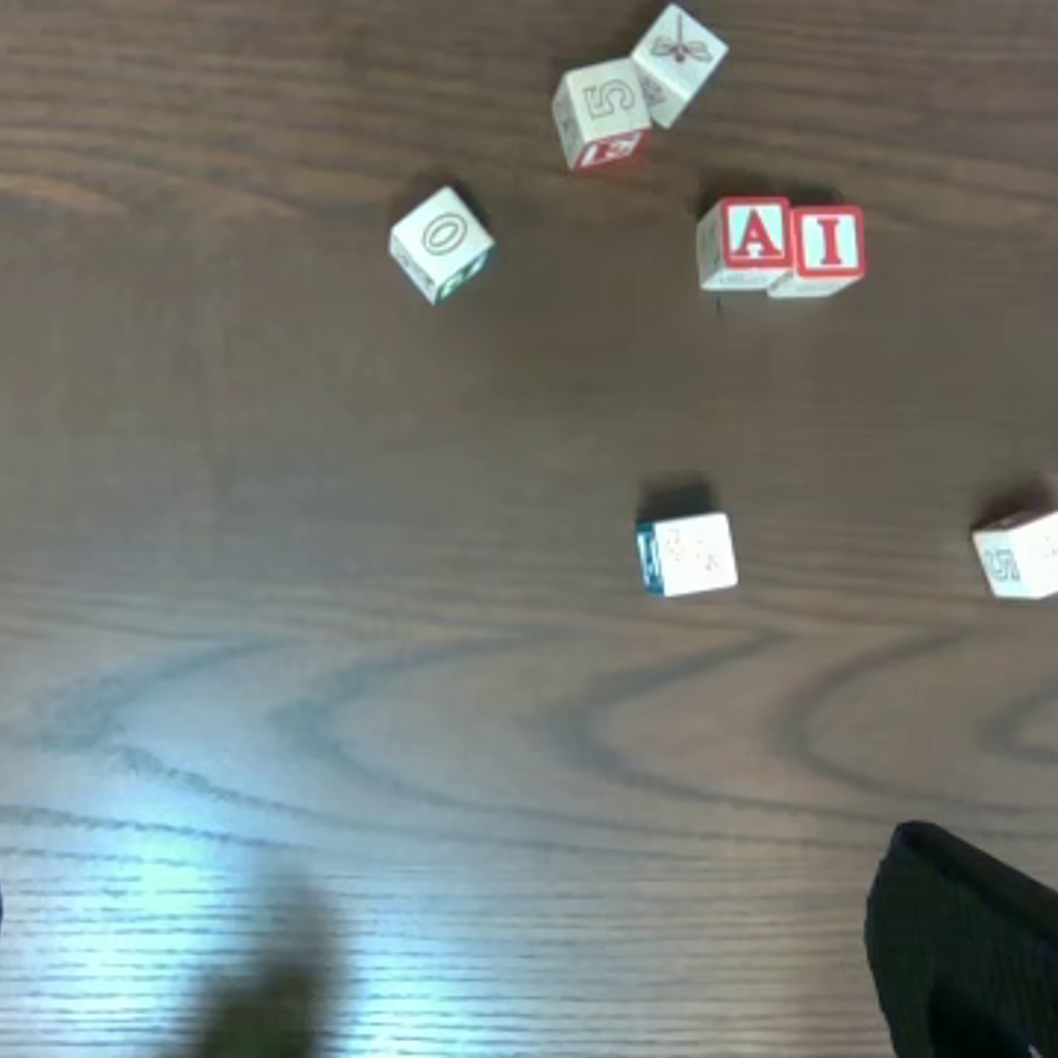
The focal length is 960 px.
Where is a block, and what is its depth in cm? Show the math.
Position in the image: (439, 239)
Endpoints: (406, 273), (475, 217)
Size in pixels = sqrt((475 - 406)^2 + (273 - 217)^2) = 89 px
True size: about 3.5 cm
Depth = focal length * true size / size in pixels = 960 * 3.5 / 89 = 37.8 cm
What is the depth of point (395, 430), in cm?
40.8
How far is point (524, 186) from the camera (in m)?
0.415
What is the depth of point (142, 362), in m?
0.403
